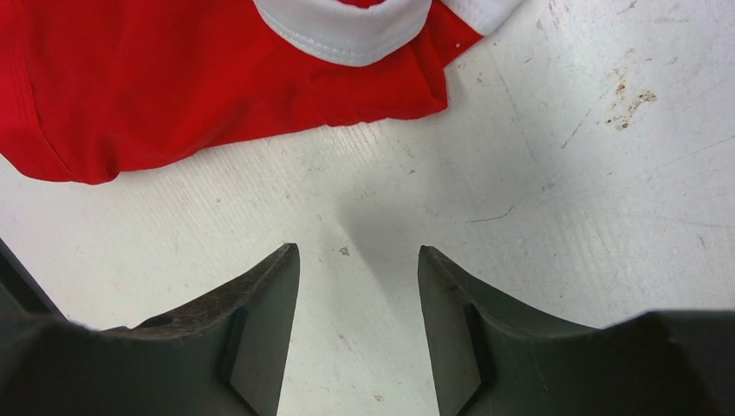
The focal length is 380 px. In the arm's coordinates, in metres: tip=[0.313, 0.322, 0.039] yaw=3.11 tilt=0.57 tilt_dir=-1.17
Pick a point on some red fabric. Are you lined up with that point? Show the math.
Red fabric: pixel (141, 81)
Where the gripper would land: (372, 227)
Error right in the picture ≈ -0.082 m
Error up in the picture ≈ 0.064 m
Picture right, in the arm's axes = (cos(yaw), sin(yaw)) = (cos(3.11), sin(3.11)) = (-1.000, 0.032)
Picture up, in the arm's axes = (-sin(yaw), cos(yaw)) = (-0.032, -1.000)
Move = error right × picture right + error up × picture up = -0.082 × (-1.000, 0.032) + 0.064 × (-0.032, -1.000) = (0.080, -0.067) m
Goal = tip + move = (0.313, 0.322) + (0.080, -0.067) = (0.393, 0.255) m
Distance to move = √(0.080² + (-0.067)²) = 0.104 m
Lined up (within 0.02 m)? 0.104 ≥ 0.02, so no
